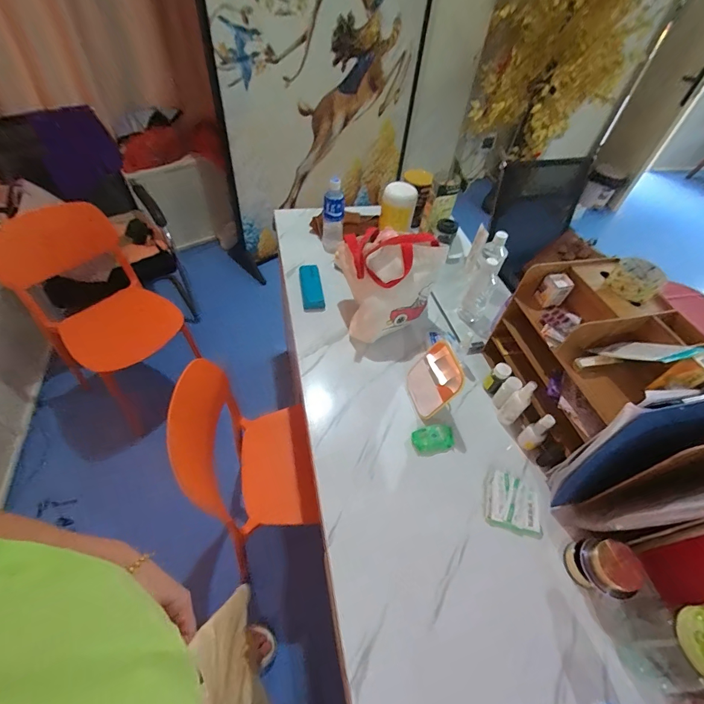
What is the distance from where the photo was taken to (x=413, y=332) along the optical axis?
938mm

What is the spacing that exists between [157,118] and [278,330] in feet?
3.798

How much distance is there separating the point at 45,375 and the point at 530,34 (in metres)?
3.033

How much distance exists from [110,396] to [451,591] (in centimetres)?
160.0

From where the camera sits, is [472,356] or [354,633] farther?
[472,356]

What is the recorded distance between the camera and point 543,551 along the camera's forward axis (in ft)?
2.106

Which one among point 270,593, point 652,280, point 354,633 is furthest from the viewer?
point 270,593

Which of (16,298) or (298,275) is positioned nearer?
(298,275)

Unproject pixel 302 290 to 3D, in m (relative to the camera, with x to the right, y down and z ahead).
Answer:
(-0.139, -0.171, 1.006)

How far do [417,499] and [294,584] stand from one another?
839 millimetres

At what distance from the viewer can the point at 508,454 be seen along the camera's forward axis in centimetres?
76.1

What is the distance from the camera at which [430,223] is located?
1.128 meters

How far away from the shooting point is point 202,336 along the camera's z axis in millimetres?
1984

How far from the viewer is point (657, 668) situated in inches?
22.23

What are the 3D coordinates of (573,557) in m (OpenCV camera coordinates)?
(0.394, 0.366, 0.642)

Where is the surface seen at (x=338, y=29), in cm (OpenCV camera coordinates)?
(-6.8, -161.7, 180.9)

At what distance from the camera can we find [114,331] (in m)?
1.363

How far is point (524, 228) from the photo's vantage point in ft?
5.462

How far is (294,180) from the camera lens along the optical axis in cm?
208.2

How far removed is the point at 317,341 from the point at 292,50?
159.4 cm

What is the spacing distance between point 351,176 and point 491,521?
2.266 meters

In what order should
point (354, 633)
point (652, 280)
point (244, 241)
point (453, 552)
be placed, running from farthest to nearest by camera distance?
point (244, 241)
point (652, 280)
point (453, 552)
point (354, 633)

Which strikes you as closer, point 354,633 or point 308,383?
point 354,633
